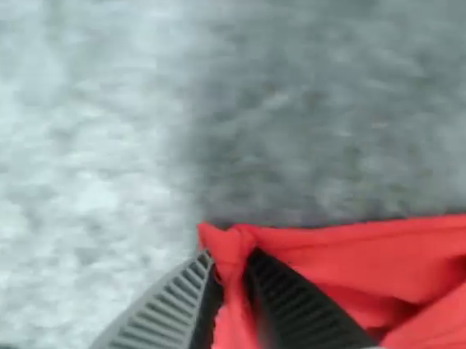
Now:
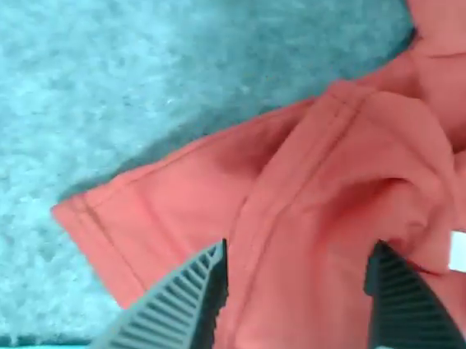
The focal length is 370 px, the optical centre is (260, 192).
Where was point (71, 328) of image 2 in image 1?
out of view
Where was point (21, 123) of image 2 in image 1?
[139, 63]
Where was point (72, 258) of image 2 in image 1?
[119, 272]
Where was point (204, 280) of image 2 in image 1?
on the gripper
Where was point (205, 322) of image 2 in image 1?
on the gripper
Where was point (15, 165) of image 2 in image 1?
[96, 122]
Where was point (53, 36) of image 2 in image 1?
out of view
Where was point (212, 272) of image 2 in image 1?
on the gripper
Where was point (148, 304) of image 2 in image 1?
on the gripper
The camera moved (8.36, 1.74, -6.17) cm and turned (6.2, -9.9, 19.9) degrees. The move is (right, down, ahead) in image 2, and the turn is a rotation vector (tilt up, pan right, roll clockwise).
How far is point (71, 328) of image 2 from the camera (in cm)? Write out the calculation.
Same point in image 1: out of view, so can't triangulate
Depth ≈ 20.0 cm
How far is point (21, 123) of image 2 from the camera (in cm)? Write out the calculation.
Same point in image 1: (139, 63)
Lens distortion: small
Corrected for the turn = (139, 63) rotated by (-6.2, 9.9, -19.9) degrees = (181, 145)
Parallax in x = 181 − 21 = 160 px
Pixels from centre = 181 − 260 = -79 px
Depth = (focal length × move right − pixels from centre × move ahead) ÷ parallax = (370 × 8.36 − (-79) × (-6.17)) ÷ 160 = (3093.2 − 487.43) ÷ 160 = 2605.77 ÷ 160 = 16.3 cm
